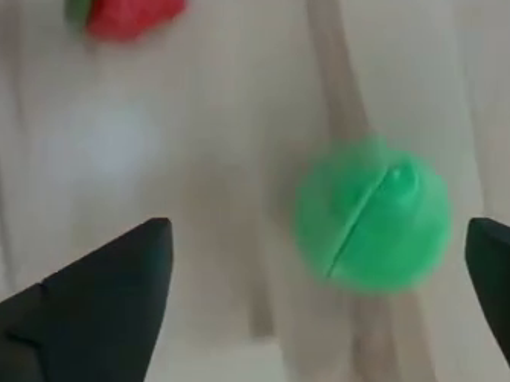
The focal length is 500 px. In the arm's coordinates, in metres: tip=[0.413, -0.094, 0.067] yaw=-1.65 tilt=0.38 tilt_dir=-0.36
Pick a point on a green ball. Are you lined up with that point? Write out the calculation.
Green ball: at (372, 213)
Where the gripper would land: (294, 207)
Gap right in the image ≈ 0.021 m
Gap up in the image ≈ 0.001 m
Image right, in the arm's axes = (cos(yaw), sin(yaw)) = (cos(-1.65), sin(-1.65)) = (-0.079, -0.997)
Image up, in the arm's axes = (-sin(yaw), cos(yaw)) = (0.997, -0.079)
Move = gap right · image right + gap up · image up = 0.021 · (-0.079, -0.997) + 0.001 · (0.997, -0.079) = (-0.001, -0.021) m
Goal = tip + move = (0.413, -0.094) + (-0.001, -0.021) = (0.412, -0.115) m
Distance to move = √((-0.001)² + (-0.021)²) = 0.021 m
Lined up (within 0.02 m)? 0.021 ≥ 0.02, so no
